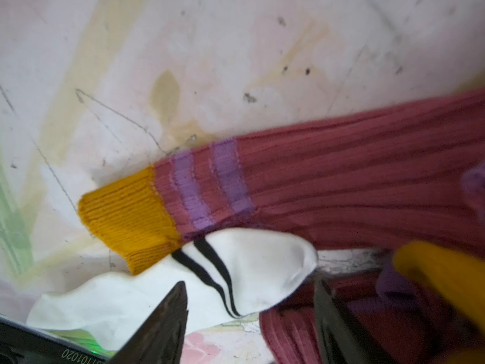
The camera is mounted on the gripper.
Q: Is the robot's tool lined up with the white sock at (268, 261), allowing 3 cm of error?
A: Yes.
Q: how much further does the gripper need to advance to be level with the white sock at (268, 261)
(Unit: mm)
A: 6 mm.
